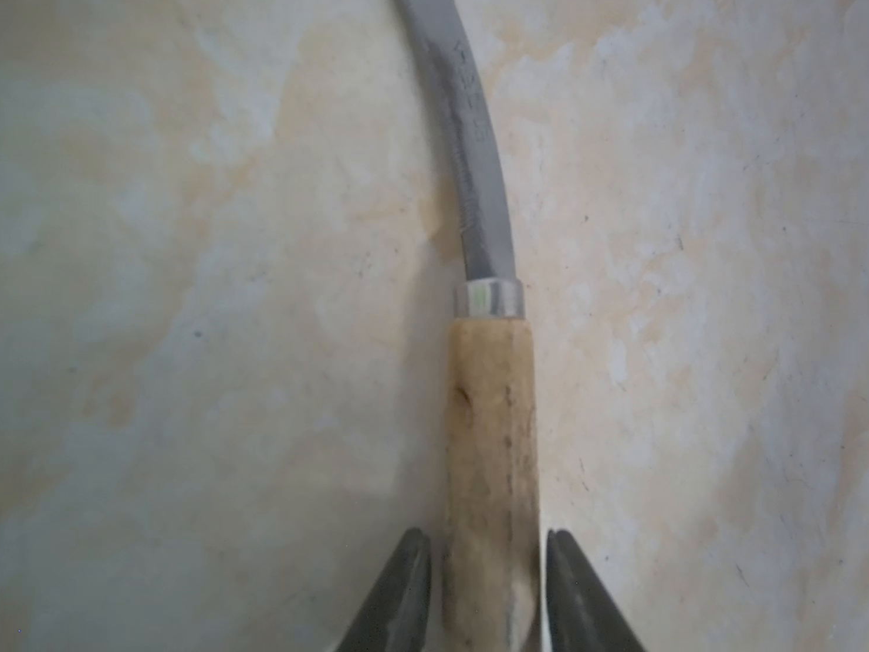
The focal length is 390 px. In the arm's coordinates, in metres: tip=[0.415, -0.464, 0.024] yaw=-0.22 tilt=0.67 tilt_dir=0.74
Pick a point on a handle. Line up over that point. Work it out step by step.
Handle: at (492, 609)
Going straight down, the gripper lands at: (477, 543)
Error right in the image ≈ -0.005 m, ignoring height (the point only appears right of the landing spot because of the viewpoint)
Error up in the image ≈ -0.003 m
Image right, in the arm's axes = (cos(yaw), sin(yaw)) = (cos(-0.22), sin(-0.22)) = (0.976, -0.218)
Image up, in the arm's axes = (-sin(yaw), cos(yaw)) = (0.218, 0.976)
Move = error right · image right + error up · image up = -0.005 · (0.976, -0.218) + (-0.003) · (0.218, 0.976) = (-0.006, -0.002) m
New position = tip + move = (0.415, -0.464) + (-0.006, -0.002) = (0.409, -0.466) m
Length of the move = √((-0.006)² + (-0.002)²) = 0.006 m
Lined up to begin with (within 0.02 m)? 0.006 < 0.02, so yes
